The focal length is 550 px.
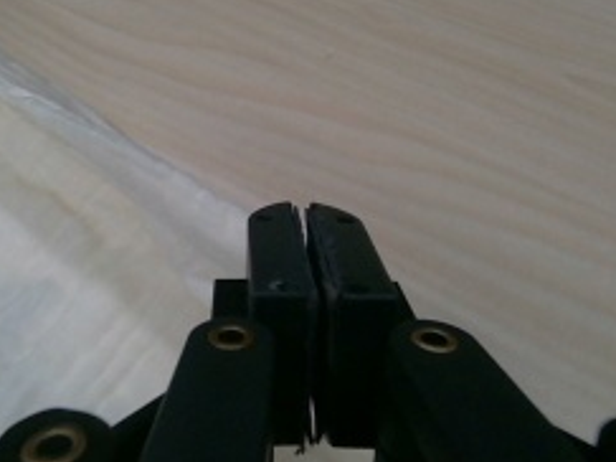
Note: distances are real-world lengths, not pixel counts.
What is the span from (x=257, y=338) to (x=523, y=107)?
0.551 ft

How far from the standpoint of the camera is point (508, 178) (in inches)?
7.34

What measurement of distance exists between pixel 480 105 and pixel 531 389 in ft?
0.335

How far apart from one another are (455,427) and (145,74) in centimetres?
18.9

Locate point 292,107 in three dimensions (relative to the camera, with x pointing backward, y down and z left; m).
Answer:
(-0.201, -0.045, 0.006)

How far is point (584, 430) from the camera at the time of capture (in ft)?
0.469

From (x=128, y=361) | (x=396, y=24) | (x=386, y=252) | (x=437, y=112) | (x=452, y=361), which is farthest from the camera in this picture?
(x=396, y=24)

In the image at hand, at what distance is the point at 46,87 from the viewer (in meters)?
0.204

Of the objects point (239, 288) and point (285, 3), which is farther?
point (285, 3)

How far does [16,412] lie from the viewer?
0.455ft

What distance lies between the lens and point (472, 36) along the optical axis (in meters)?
0.225

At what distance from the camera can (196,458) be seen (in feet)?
0.168

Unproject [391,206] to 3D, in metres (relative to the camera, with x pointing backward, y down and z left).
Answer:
(-0.179, -0.008, -0.026)

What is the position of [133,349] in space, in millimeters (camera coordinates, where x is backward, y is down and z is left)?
(-150, 33, 49)

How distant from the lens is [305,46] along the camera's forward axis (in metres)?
0.220

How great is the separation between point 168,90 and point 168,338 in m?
0.100

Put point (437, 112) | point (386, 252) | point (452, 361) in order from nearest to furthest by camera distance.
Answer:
1. point (452, 361)
2. point (386, 252)
3. point (437, 112)

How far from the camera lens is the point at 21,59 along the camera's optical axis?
0.212 meters

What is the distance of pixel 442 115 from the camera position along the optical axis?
20.1 centimetres

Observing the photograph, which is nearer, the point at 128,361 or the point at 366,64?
the point at 128,361

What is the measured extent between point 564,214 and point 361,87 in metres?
0.081

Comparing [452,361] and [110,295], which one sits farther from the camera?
[110,295]

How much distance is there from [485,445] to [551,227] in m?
0.136
